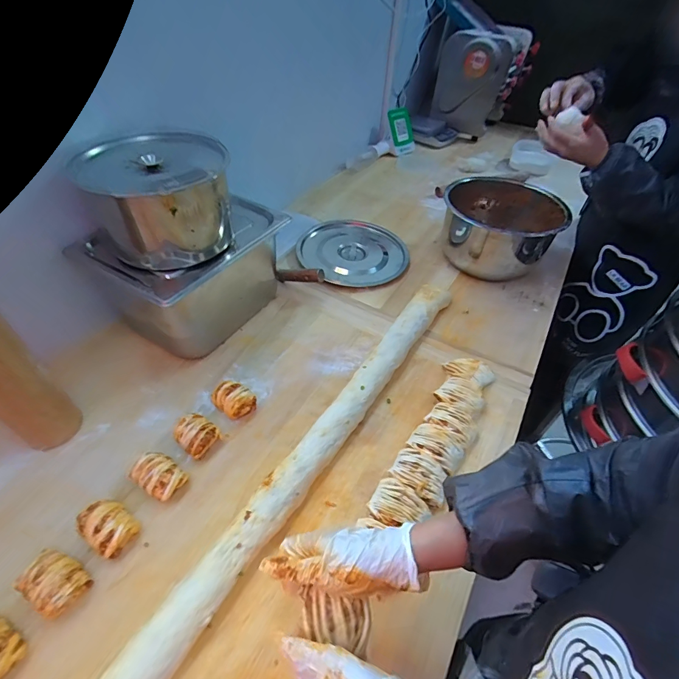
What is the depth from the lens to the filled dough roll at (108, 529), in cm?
51.5
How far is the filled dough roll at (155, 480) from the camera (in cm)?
56.5
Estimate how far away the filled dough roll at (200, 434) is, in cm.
61.4
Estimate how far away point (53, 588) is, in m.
0.445
